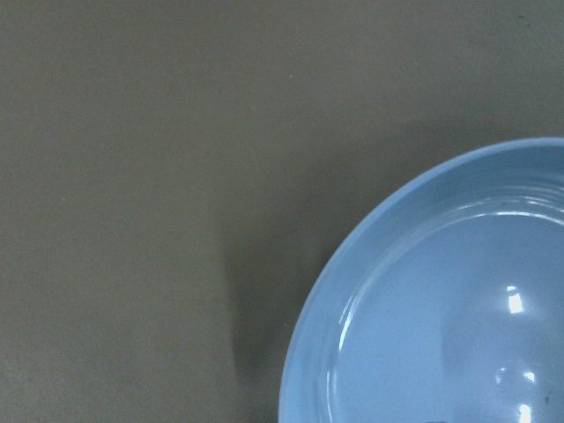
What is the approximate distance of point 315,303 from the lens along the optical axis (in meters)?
0.15

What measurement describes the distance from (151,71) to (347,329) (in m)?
0.12

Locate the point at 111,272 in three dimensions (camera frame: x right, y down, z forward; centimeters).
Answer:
(-6.7, 2.3, 16.1)

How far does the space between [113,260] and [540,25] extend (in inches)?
7.84

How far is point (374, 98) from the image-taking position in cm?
16.6

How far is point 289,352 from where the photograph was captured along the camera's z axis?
0.489 feet

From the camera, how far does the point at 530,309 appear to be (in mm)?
169

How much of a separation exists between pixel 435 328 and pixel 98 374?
137mm

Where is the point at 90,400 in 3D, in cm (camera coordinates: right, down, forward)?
(-7.7, 7.5, 16.4)

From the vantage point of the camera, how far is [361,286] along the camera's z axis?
160 millimetres

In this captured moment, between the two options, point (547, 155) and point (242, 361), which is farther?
point (242, 361)

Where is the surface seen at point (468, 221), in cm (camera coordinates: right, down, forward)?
(7.4, 0.3, 16.3)

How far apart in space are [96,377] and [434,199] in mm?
150

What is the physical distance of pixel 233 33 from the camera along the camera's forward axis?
158mm

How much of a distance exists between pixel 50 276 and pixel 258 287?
3.18 inches

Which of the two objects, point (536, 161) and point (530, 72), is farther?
point (530, 72)

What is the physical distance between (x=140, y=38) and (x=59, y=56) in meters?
0.03

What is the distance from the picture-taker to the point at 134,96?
0.512ft

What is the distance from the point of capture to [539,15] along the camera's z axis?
0.17 metres

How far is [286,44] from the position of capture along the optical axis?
0.16 m
